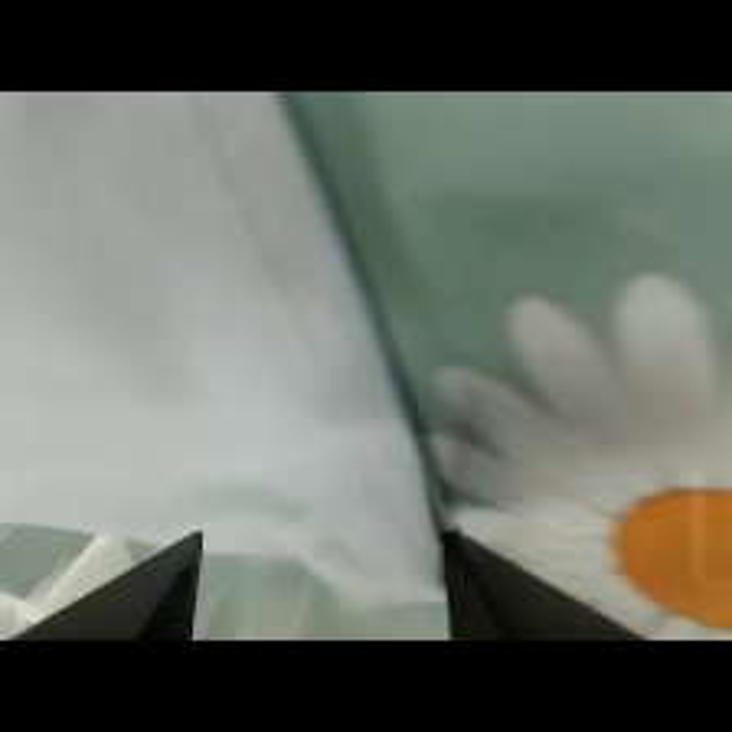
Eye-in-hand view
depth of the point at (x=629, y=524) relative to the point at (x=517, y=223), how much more 3.0 cm
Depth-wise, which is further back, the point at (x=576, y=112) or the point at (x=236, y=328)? The point at (x=236, y=328)
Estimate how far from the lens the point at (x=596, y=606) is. 18.4 cm
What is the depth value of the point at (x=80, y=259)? 18.5 cm
